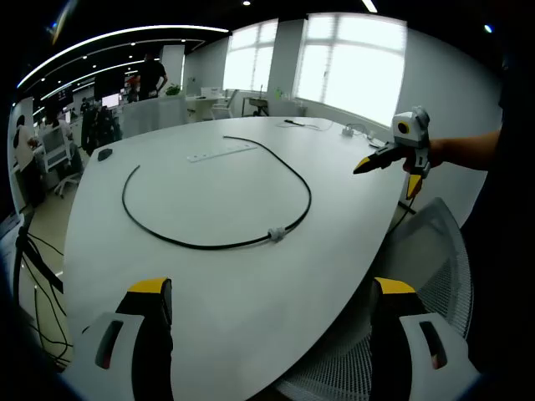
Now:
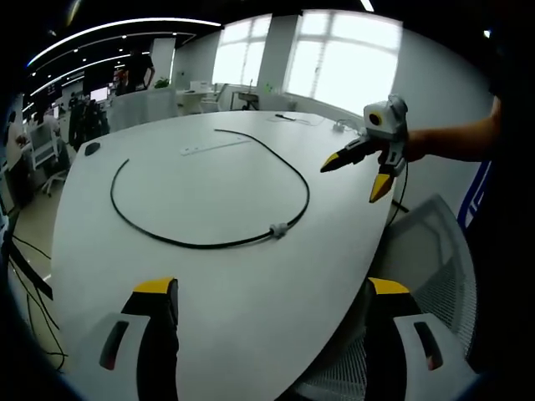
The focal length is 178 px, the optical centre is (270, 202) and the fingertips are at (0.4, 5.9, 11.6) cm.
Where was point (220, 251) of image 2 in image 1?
[222, 252]
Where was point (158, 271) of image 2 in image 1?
[161, 270]
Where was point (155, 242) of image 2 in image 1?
[162, 243]
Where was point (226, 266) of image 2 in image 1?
[225, 267]
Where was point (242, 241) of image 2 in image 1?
[243, 243]
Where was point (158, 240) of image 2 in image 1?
[165, 241]
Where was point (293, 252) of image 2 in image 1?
[293, 254]
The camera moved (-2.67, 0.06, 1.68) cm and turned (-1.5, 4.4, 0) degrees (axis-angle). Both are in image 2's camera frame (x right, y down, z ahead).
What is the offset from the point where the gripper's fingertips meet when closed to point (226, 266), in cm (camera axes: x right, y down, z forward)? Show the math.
Same point in image 1: (225, 267)
Lens distortion: too large to triangulate
Depth ≈ 24.2 cm
Right of the camera ≈ -6.4 cm
Down from the camera ≈ 9.4 cm
From the fingertips = (right, down, depth) − fingertips = (-6.4, 9.4, 24.2) − (0.4, 5.9, 11.6) = (-6.8, 3.5, 12.6) cm
Would the fingertips close on that exact spot? no
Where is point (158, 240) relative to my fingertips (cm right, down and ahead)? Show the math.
Same point in image 1: (165, 241)
Lens distortion: too large to triangulate
Depth ≈ 24.6 cm
Right of the camera ≈ -18.6 cm
Down from the camera ≈ 6.2 cm
From the fingertips = (right, down, depth) − fingertips = (-18.6, 6.2, 24.6) − (0.4, 5.9, 11.6) = (-19.0, 0.3, 13.0) cm
Would the fingertips close on that exact spot? no
